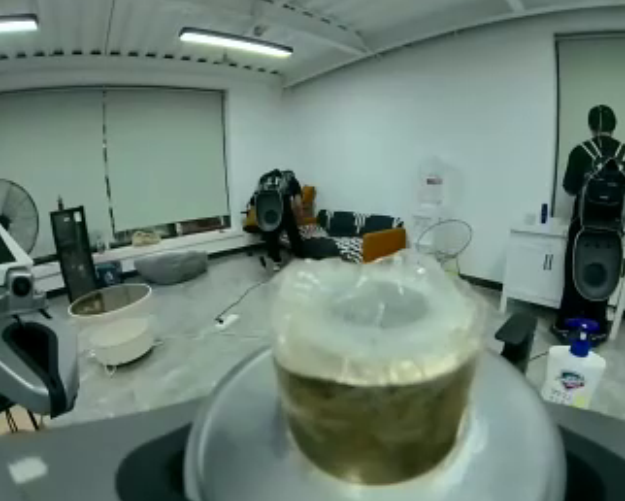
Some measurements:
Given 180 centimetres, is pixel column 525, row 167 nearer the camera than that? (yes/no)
no
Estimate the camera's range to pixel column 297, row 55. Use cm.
393.4
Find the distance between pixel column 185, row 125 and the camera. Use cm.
437.6
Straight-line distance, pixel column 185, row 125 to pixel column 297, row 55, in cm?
199.4
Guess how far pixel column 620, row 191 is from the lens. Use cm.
112.1
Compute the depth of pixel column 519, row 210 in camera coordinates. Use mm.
2360
